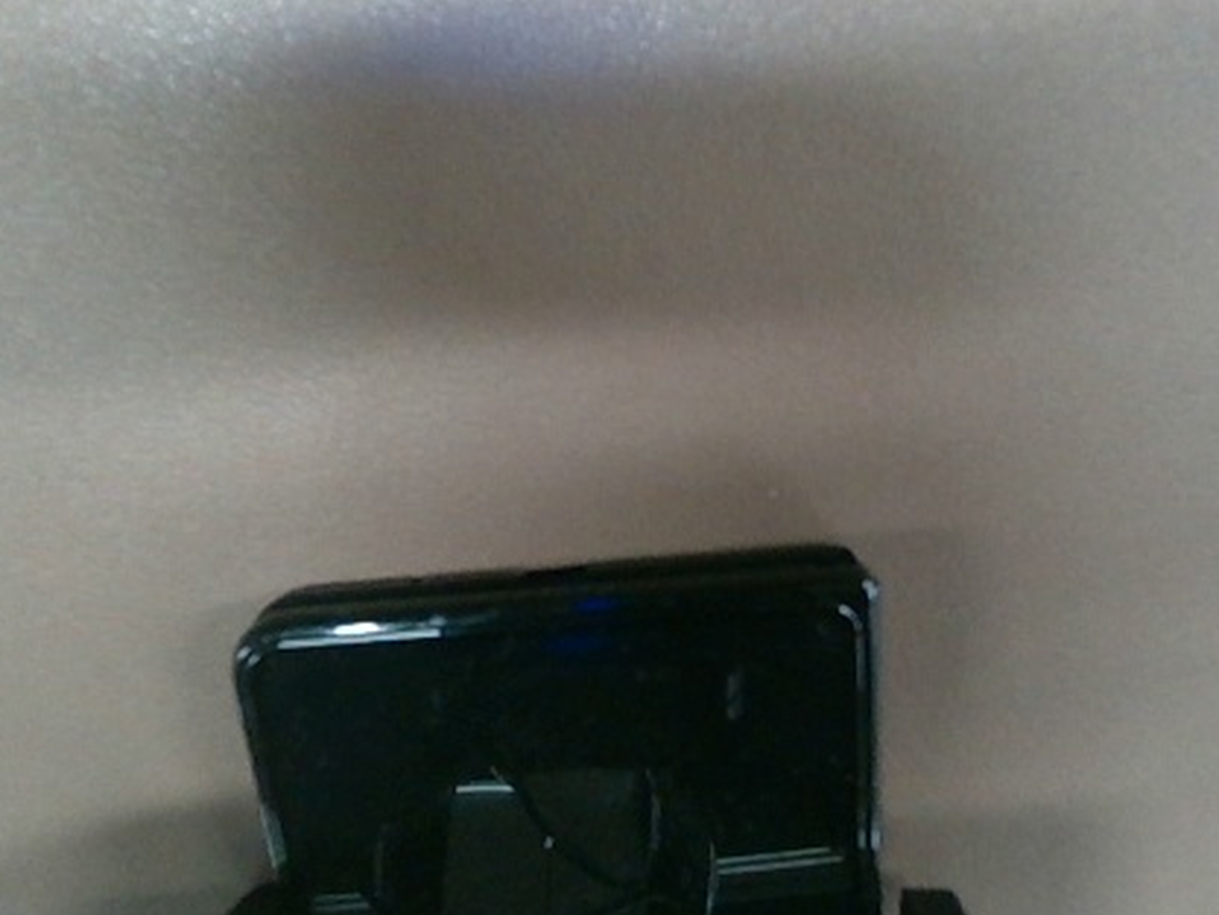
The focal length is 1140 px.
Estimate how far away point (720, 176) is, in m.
0.119
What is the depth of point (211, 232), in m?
0.116
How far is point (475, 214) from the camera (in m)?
0.118
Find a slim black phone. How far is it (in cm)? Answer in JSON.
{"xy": [568, 799], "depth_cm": 13.5}
